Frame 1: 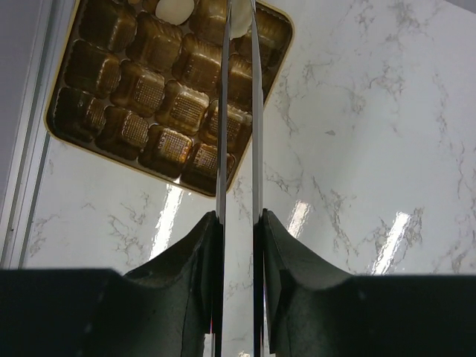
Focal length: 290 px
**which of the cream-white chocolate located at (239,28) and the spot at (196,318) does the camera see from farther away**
the cream-white chocolate located at (239,28)

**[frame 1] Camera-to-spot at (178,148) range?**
31.4 cm

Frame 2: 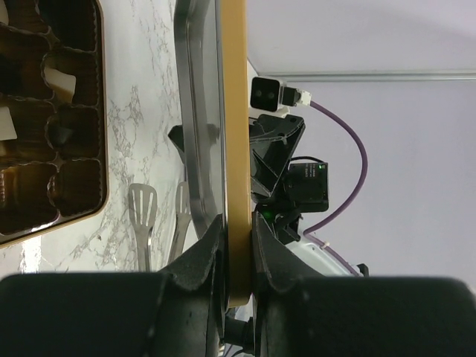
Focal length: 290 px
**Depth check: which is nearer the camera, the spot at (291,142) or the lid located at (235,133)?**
the lid located at (235,133)

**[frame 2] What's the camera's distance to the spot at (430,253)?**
92.3 cm

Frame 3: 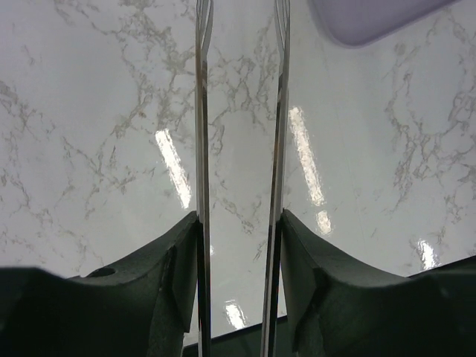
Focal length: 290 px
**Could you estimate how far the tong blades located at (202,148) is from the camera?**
31.9 cm

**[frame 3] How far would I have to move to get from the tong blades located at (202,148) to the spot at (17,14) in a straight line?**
21.4 cm

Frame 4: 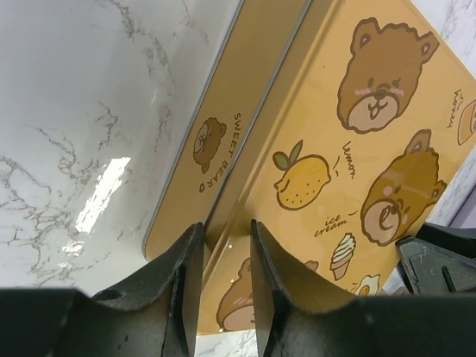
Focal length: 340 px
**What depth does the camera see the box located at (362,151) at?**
17.0 cm

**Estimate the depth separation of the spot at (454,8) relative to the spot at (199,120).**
8.2 cm

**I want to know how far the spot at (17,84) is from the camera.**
13.2 cm

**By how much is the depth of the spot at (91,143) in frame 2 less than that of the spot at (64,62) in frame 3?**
4.1 cm

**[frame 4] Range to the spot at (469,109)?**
20.9 cm

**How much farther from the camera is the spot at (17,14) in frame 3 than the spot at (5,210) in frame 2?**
6.2 cm

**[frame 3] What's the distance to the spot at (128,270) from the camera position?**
7.4 cm

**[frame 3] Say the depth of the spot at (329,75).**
30.9 cm

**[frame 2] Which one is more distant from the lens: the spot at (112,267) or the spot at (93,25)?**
the spot at (112,267)

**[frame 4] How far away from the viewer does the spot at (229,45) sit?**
16.8 cm

